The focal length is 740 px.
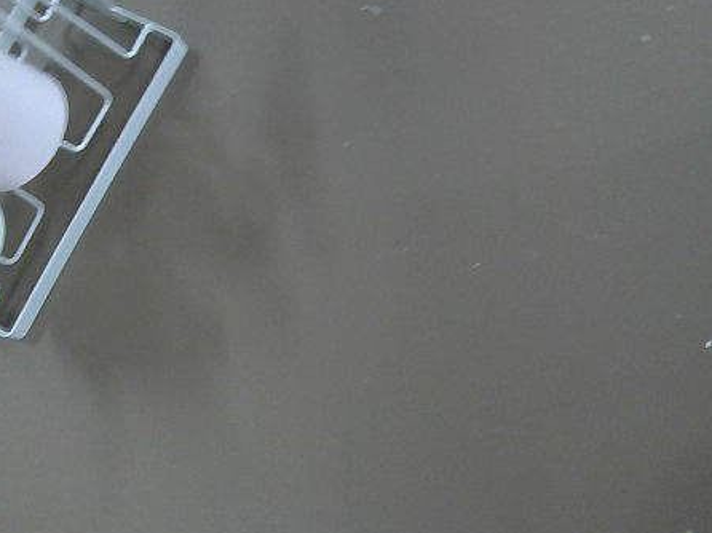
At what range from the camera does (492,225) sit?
1.404ft

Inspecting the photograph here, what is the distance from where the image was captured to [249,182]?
46.3 centimetres

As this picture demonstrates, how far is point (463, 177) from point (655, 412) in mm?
164

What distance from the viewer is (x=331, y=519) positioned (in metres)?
0.41

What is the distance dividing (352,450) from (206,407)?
91 mm

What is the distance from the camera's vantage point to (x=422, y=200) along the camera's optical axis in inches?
17.28

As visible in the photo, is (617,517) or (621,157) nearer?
(617,517)

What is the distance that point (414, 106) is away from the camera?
0.45 meters

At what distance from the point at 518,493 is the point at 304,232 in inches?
7.51

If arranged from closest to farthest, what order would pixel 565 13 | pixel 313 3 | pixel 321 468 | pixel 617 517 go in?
1. pixel 617 517
2. pixel 321 468
3. pixel 565 13
4. pixel 313 3

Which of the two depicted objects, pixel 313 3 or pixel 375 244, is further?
pixel 313 3

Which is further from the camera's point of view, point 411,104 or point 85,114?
point 85,114

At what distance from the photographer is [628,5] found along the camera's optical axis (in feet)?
1.45

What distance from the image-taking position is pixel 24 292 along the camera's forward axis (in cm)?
47.4

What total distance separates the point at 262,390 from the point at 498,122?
0.21 metres

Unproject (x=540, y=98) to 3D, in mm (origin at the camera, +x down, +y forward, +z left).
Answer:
(-98, 439, -107)

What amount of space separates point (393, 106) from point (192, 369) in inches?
7.92

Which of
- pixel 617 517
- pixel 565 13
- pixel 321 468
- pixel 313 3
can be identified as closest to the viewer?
pixel 617 517

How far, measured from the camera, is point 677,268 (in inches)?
15.92

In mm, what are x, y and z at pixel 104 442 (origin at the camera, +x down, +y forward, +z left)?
(108, 444, 153)

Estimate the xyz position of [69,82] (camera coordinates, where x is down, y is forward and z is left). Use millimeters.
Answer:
(-125, 498, 195)

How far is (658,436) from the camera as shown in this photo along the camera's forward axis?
0.39m

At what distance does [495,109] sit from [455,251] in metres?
0.09
